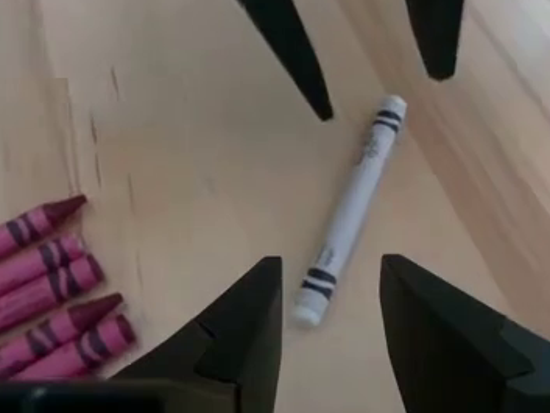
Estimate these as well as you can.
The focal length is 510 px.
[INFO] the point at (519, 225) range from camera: 15 centimeters
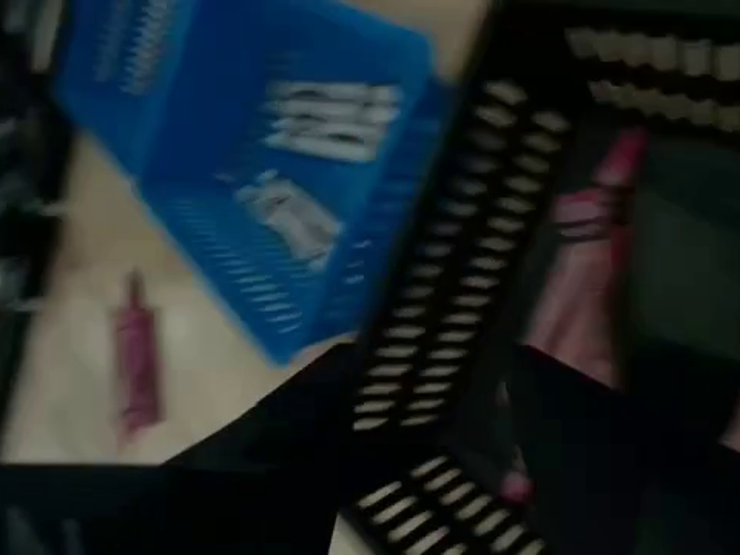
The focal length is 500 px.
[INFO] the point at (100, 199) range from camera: 43 centimeters
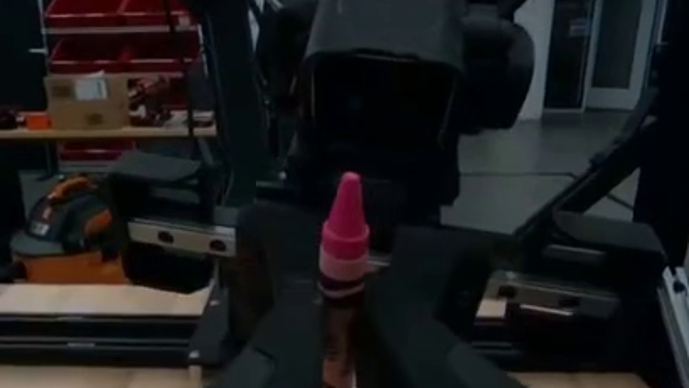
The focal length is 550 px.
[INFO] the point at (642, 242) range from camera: 18 centimeters
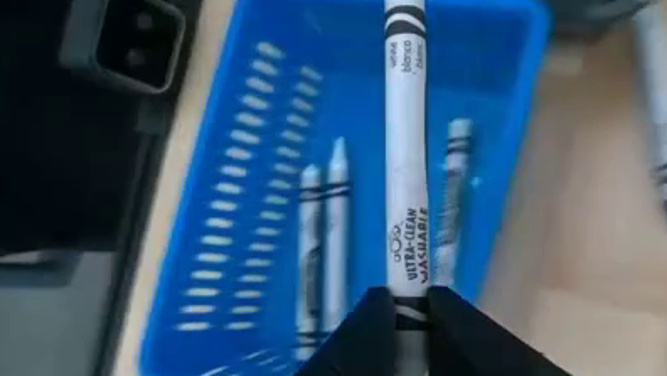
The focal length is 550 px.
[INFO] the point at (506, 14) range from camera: 16 centimeters
